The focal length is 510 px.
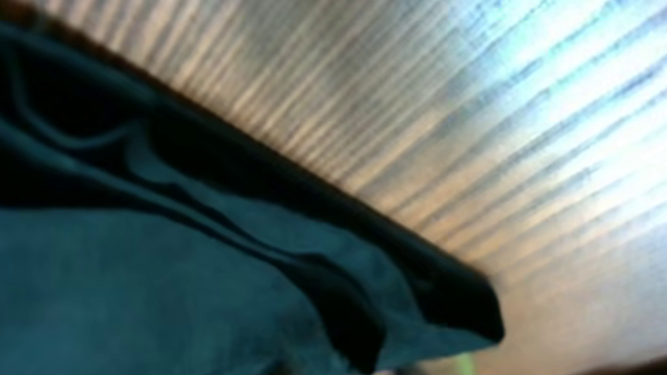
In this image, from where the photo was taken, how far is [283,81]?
117mm

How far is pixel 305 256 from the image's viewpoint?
0.527ft

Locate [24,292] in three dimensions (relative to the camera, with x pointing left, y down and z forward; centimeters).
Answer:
(10.8, 3.7, 17.8)

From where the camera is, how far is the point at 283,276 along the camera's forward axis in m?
0.17

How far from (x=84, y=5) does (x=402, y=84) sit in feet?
0.22

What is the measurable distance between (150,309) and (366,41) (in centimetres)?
13.0

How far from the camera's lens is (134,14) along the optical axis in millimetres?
105

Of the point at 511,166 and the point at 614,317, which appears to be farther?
the point at 614,317

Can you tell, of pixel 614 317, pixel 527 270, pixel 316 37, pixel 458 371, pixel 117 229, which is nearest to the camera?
pixel 316 37

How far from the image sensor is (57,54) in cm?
11.1

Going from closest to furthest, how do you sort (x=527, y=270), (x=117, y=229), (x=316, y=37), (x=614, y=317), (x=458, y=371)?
1. (x=316, y=37)
2. (x=117, y=229)
3. (x=527, y=270)
4. (x=614, y=317)
5. (x=458, y=371)

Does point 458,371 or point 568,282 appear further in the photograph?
point 458,371

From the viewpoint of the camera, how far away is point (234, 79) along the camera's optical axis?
4.61 inches

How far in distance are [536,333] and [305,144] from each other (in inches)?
5.79

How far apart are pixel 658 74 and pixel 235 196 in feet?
0.35

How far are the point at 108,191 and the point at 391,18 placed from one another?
90 millimetres

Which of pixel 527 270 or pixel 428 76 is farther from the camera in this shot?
pixel 527 270

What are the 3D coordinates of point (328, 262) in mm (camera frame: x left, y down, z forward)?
(1, 24, 163)

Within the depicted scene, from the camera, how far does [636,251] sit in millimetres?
166

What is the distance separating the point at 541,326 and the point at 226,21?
0.583 ft

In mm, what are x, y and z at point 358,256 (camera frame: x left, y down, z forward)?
(-8, 22, 160)

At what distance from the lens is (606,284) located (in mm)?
183

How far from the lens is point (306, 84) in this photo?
0.12m
